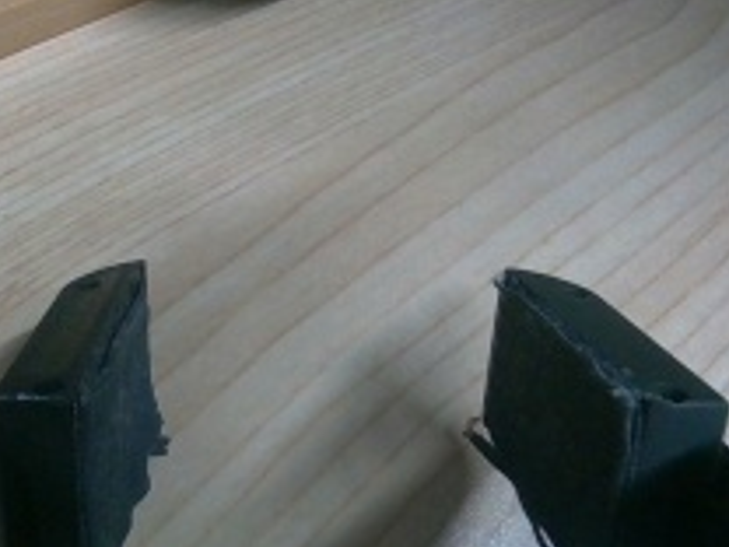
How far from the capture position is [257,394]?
0.111 meters

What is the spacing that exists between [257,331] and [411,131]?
2.04 inches

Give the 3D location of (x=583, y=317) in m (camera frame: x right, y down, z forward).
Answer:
(0.023, 0.005, 0.086)

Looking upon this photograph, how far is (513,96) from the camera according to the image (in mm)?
156

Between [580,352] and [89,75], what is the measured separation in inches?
3.93

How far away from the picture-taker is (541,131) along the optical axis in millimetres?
153

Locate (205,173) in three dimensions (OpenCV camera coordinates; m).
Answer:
(-0.028, -0.017, 0.129)

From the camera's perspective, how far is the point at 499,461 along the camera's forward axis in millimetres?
110

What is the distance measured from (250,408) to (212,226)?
0.032 metres

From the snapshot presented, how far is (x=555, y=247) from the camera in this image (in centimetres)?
13.9

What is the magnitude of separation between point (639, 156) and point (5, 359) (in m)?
0.121

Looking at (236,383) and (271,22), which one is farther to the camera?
(271,22)

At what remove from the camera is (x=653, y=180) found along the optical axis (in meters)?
0.153

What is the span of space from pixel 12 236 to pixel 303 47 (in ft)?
0.223

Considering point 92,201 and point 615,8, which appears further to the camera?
point 615,8

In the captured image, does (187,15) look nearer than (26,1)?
No

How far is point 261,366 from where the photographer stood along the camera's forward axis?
0.113 metres

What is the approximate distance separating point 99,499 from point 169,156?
74 millimetres

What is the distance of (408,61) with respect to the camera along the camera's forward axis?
155mm

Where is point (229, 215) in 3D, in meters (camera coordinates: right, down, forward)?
(-0.023, -0.010, 0.126)

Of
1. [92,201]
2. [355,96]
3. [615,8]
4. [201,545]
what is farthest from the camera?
[615,8]

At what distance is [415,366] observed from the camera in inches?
4.72

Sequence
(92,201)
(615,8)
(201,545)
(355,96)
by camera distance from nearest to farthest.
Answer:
1. (201,545)
2. (92,201)
3. (355,96)
4. (615,8)
